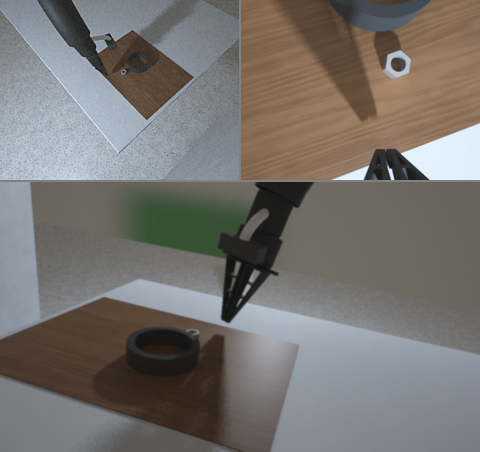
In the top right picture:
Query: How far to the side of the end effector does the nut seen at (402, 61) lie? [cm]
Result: 1.6 cm to the right.
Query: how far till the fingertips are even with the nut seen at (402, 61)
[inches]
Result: 1.1 in.
